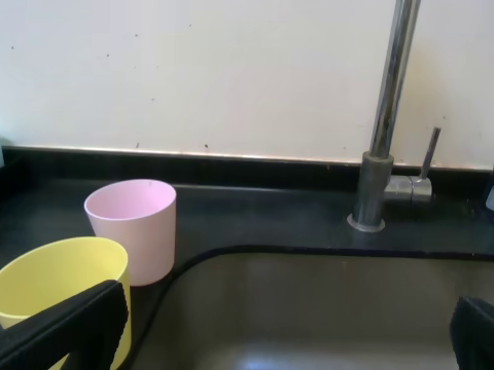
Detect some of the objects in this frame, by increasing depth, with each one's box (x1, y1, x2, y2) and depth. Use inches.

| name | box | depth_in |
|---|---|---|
| pink cup | [84, 179, 176, 286] | 13.5 |
| metal faucet | [348, 0, 440, 232] | 15.9 |

